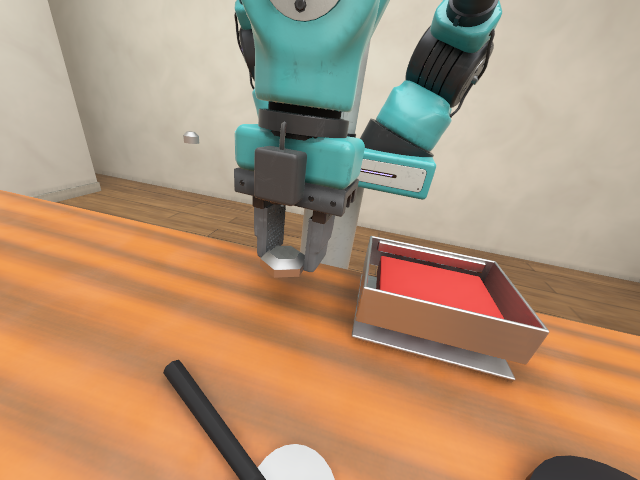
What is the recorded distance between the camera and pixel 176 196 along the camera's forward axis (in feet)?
8.02

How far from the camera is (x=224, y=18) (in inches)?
74.51

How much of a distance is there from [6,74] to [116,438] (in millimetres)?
2680

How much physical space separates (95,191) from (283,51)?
294.2 cm

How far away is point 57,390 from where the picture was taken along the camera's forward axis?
15.7 cm

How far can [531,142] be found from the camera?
5.838 feet

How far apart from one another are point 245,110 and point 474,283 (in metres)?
2.33

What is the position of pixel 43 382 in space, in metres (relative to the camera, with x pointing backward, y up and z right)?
(-0.160, -0.089, -0.173)

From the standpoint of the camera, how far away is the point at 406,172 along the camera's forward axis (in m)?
0.54

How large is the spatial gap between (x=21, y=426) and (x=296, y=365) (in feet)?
0.50

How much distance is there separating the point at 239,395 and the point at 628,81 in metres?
2.59

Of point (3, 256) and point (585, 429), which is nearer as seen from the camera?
point (585, 429)

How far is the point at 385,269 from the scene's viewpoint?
9.78 inches

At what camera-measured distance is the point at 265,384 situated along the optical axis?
17.6cm

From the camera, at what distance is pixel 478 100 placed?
5.741 ft

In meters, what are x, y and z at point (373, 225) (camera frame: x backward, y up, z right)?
(-2.295, 0.130, 0.480)

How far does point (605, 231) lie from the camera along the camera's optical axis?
74.81 inches

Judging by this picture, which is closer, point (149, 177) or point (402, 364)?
point (402, 364)

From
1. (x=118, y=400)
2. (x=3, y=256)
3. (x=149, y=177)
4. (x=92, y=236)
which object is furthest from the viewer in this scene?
(x=149, y=177)

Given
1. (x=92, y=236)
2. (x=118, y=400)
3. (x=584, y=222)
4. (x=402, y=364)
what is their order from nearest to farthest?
1. (x=118, y=400)
2. (x=402, y=364)
3. (x=92, y=236)
4. (x=584, y=222)

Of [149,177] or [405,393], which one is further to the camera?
[149,177]

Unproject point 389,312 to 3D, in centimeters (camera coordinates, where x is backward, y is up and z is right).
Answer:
(-19.9, -5.6, 5.4)

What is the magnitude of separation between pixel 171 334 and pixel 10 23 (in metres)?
2.71
